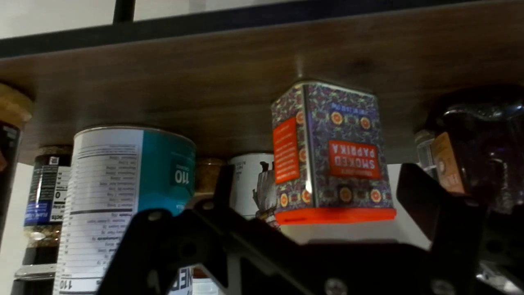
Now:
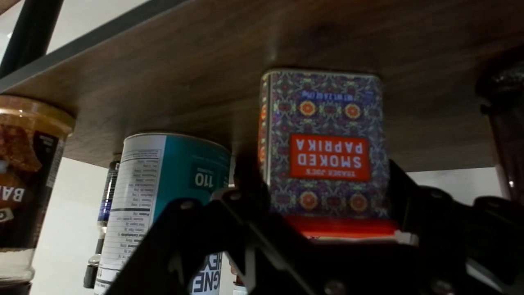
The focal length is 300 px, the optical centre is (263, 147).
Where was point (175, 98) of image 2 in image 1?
[182, 96]
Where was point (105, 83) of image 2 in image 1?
[116, 74]
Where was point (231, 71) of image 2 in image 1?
[260, 80]
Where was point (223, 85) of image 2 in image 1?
[242, 90]
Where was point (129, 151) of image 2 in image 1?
[93, 145]
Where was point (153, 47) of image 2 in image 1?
[206, 51]
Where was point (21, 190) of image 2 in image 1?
out of view
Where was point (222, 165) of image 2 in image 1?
[193, 162]
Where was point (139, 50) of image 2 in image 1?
[189, 51]
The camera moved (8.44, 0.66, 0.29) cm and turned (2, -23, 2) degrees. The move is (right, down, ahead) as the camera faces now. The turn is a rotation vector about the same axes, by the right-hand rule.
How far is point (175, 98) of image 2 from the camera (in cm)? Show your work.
In image 1: (182, 96)
Lens distortion: small
Without the rotation = (182, 96) rotated by (-2, 23, -2) degrees = (303, 109)
Shift in x = 303 − 175 = 128 px
Pixels from centre = 303 − 263 = 40 px
Depth = (focal length × move right − pixels from centre × move ahead) ÷ shift = (300 × 8.44 − 40 × 0.29) ÷ 128 = (2532 − 11.6) ÷ 128 = 2520.4 ÷ 128 = 19.7 cm
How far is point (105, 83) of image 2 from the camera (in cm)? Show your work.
In image 1: (116, 74)
Lens distortion: small
Without the rotation = (116, 74) rotated by (-2, 23, -2) degrees = (245, 95)
Shift in x = 245 − 105 = 140 px
Pixels from centre = 245 − 263 = -18 px
Depth = (focal length × move right − pixels from centre × move ahead) ÷ shift = (300 × 8.44 − (-18) × 0.29) ÷ 140 = (2532 − (-5.22)) ÷ 140 = 2537.22 ÷ 140 = 18.1 cm
